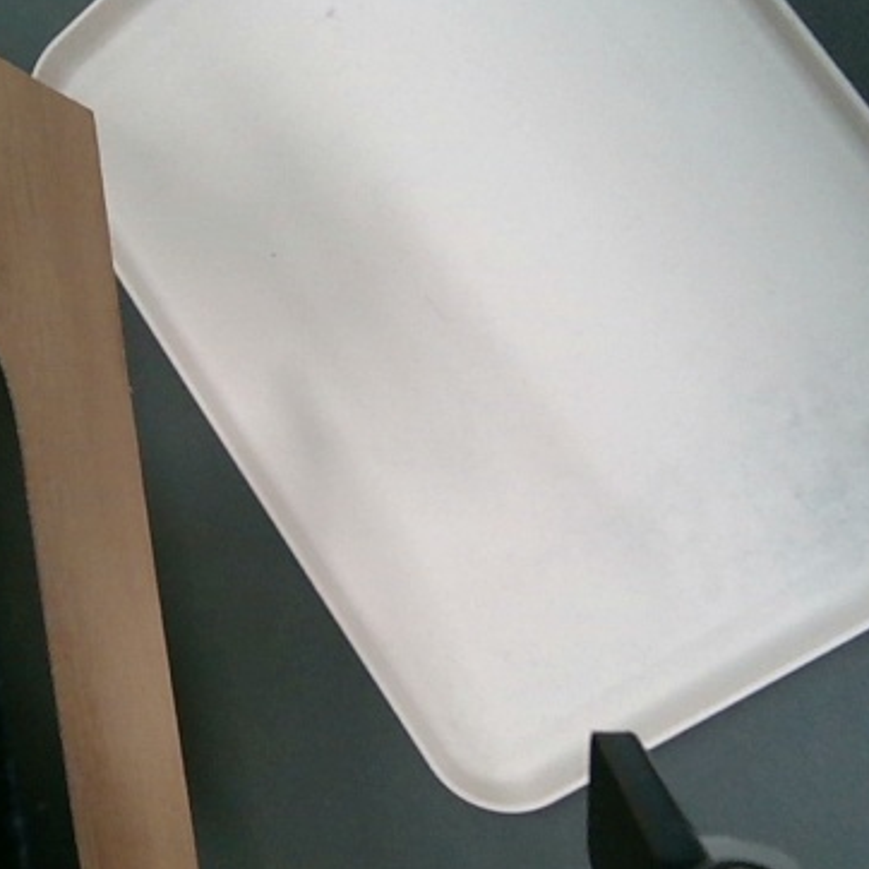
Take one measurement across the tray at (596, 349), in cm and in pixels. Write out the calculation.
True span ≈ 27.0 cm
Edges: (235, 455), (839, 72)
Span in pixels = sqrt((839 - 235)^2 + (455 - 72)^2) = 715 px
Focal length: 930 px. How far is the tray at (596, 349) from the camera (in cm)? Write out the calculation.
Distance = focal length * true span / span in pixels = 930 * 27.0 / 715 = 35.1 cm
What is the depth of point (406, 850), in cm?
38.7
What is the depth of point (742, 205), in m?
0.336
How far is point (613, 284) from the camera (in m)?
0.351
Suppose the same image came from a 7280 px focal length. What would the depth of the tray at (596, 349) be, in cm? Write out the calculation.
Distance = focal length * true span / span in pixels = 7280 * 27.0 / 715 = 274.9 cm
